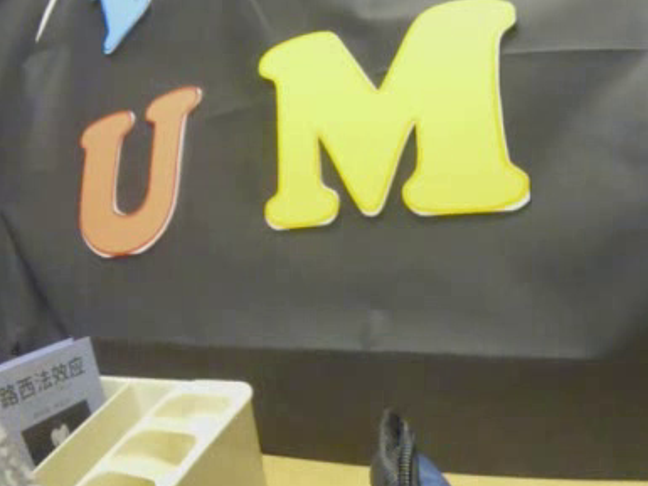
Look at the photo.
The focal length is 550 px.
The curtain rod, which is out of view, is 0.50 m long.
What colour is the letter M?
The letter M is yellow.
distance camera pixel (157, 121)
(in centimetres) Roughly is fine. Number only.
92
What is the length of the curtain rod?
The curtain rod is 0.50 m long.
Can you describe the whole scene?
Large, colourful letter cutouts are mounted on a dark backdrop. Below them are a cream organizer with compartments, a book with Chinese writing on its cover, and the top of a dark zippered item.
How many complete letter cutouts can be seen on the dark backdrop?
Two complete letter cutouts can be seen.
Tell me if the standing book at (41, 390) is beyond 30cm from the camera.
Yep
By how much does the camera's distance to pixel (106, 359) exceed its distance to pixel (308, 177) (centimetres)? Roughly is fine. Number only.
22
